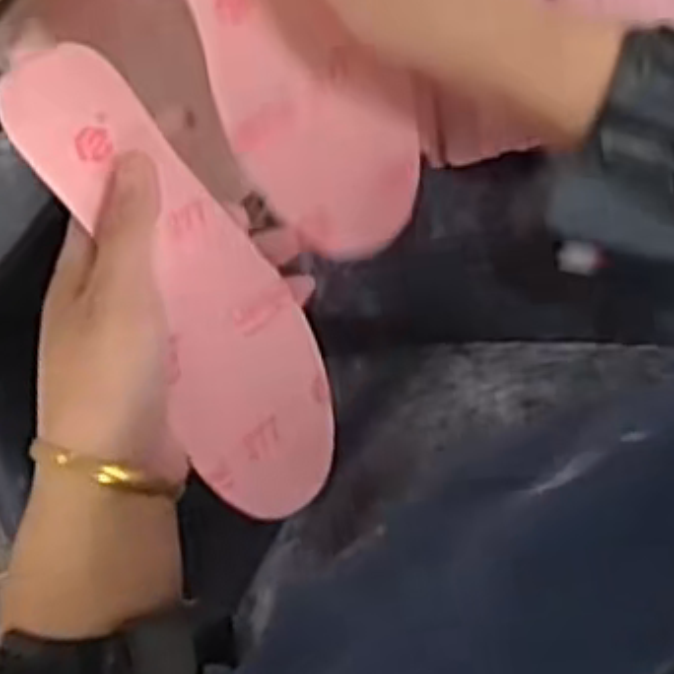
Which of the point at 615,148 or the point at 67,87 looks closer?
the point at 615,148

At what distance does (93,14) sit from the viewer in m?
0.60

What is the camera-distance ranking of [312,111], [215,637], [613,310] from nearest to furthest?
[215,637] < [312,111] < [613,310]

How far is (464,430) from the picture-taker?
511mm

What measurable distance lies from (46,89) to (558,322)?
0.25m

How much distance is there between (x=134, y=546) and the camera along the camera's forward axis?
1.438 feet

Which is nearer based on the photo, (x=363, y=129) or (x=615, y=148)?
(x=615, y=148)

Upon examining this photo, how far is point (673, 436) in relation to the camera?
338 mm

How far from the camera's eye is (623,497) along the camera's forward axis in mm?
314

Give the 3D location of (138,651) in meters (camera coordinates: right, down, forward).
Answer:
(-0.068, 0.108, 0.408)

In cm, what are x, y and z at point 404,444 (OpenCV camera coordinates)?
(3.1, 4.8, 52.2)

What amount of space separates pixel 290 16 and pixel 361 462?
0.20m

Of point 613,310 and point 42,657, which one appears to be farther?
point 613,310

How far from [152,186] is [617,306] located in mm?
223

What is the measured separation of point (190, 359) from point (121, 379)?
0.04 m

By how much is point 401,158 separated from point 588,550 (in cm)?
21.4

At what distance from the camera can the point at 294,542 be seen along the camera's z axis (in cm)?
53.8

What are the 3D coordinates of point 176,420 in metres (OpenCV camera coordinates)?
(-0.063, 0.033, 0.462)

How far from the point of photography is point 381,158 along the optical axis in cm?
46.6

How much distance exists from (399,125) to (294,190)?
0.05 meters

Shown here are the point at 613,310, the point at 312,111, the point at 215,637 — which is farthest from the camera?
the point at 613,310

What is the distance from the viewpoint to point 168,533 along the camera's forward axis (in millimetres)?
452

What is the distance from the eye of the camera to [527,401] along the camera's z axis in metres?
0.50
